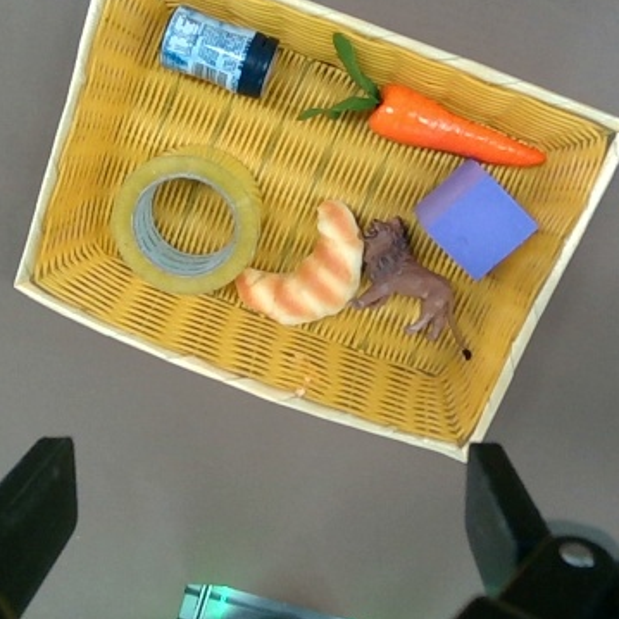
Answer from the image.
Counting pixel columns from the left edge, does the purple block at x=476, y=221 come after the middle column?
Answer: yes
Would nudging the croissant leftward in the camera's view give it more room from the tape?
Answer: no
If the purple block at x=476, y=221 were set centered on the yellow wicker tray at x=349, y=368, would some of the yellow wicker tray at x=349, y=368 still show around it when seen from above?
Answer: yes
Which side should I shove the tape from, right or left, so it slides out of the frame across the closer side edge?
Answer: right
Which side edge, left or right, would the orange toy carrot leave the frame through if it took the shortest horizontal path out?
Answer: right
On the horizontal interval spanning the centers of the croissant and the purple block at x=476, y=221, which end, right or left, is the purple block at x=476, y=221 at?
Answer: right
